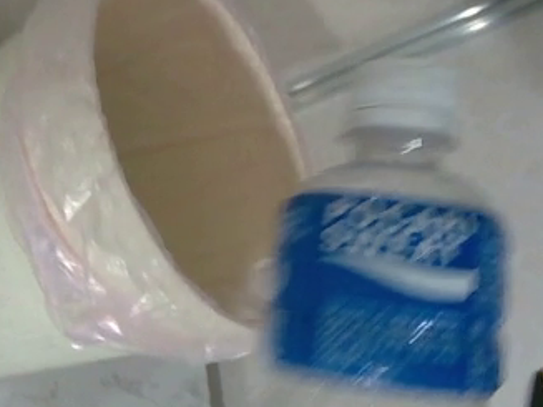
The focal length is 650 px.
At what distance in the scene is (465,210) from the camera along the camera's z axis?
0.171 m

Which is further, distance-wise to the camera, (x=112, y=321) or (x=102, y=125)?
(x=112, y=321)

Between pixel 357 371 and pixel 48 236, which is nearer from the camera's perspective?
pixel 357 371

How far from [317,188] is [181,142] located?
0.409m

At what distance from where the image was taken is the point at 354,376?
0.165 metres

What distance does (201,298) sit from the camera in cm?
34.2

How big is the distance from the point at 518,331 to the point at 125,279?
56.5 centimetres

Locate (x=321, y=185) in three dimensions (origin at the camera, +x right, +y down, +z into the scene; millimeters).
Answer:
(13, -5, 181)

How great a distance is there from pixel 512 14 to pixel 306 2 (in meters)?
0.266

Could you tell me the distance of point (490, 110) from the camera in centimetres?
82.1

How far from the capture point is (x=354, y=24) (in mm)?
828

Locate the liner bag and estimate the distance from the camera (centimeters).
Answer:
(78,248), 32.1 centimeters

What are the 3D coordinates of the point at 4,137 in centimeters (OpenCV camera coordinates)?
(-14.5, -3.6, 34.0)

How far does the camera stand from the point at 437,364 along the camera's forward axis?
164mm

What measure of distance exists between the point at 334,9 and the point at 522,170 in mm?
293

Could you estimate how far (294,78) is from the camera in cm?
92.8

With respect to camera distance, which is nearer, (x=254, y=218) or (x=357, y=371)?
(x=357, y=371)

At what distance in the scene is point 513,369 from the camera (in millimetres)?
751
